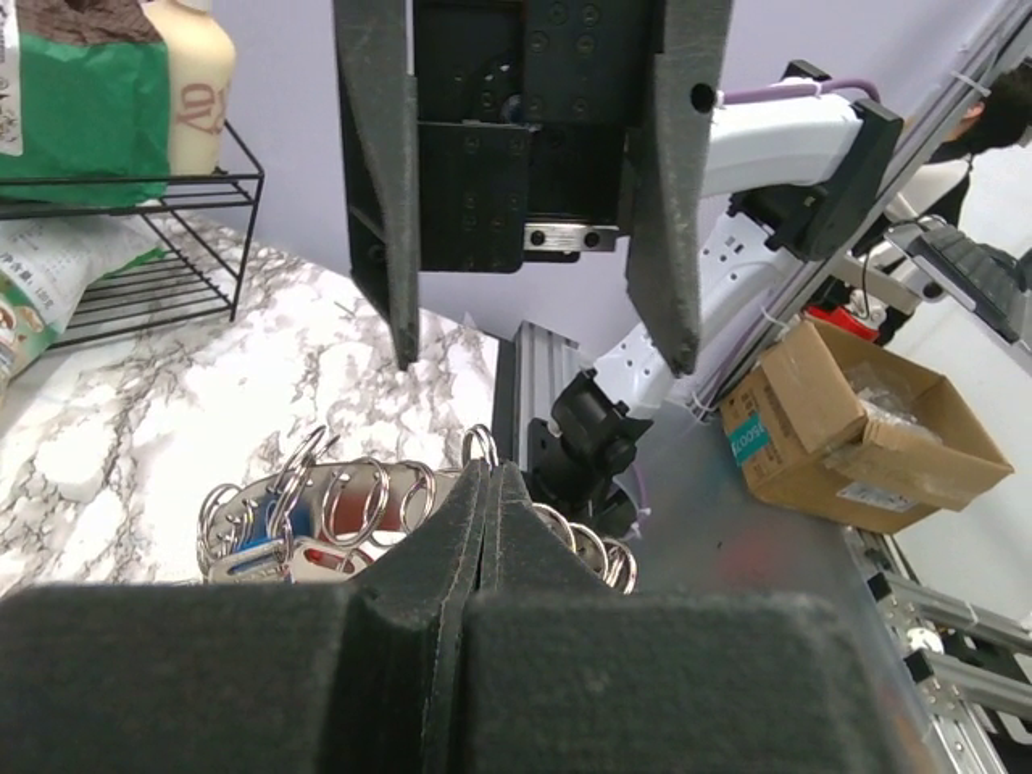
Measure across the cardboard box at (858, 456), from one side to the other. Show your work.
Real span ≈ 25.3 cm
Edge pixels: (831, 518), (903, 358)
Apparent span = sqrt((903 - 831)^2 + (518 - 358)^2) = 175 px
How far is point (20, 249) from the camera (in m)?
0.460
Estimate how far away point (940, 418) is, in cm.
89.0
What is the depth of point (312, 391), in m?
0.635
